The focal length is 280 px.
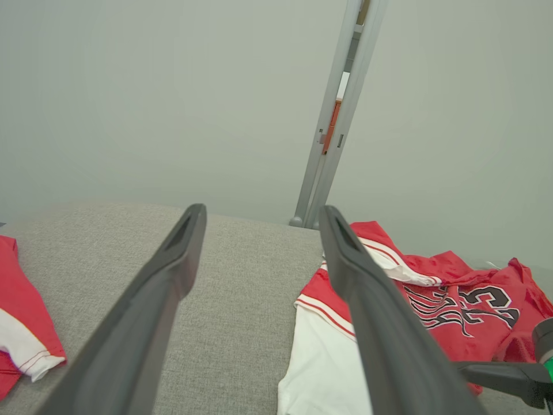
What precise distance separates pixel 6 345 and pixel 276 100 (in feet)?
2.200

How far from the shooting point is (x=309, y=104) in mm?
719

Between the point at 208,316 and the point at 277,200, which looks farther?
the point at 277,200

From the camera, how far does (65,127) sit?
0.679 meters

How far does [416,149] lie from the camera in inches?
30.68

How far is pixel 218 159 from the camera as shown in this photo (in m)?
0.757

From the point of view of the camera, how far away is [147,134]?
71.0 centimetres

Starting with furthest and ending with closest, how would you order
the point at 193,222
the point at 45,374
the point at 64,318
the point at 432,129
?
the point at 432,129, the point at 64,318, the point at 45,374, the point at 193,222

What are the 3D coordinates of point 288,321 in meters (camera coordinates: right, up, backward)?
(0.012, -0.119, -0.299)

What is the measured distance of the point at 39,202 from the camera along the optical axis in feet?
2.473

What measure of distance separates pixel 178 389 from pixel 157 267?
19.7 centimetres

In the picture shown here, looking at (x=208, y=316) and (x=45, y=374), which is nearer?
(x=45, y=374)

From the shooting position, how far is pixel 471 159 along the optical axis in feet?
2.631

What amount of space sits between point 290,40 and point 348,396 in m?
0.691

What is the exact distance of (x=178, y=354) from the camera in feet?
0.789

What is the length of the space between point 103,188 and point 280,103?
1.791 ft

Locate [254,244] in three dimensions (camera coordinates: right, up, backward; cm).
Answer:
(-3.3, -5.5, -42.0)

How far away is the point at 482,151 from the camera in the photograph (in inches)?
31.26

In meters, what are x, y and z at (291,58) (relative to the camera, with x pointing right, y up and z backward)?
(0.037, 0.359, -0.670)

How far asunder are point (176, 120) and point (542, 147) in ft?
3.275

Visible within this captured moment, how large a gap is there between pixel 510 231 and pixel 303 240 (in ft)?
2.654

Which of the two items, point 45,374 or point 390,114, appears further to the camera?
point 390,114

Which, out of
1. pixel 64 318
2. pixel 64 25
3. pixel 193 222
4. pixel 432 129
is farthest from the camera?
pixel 432 129
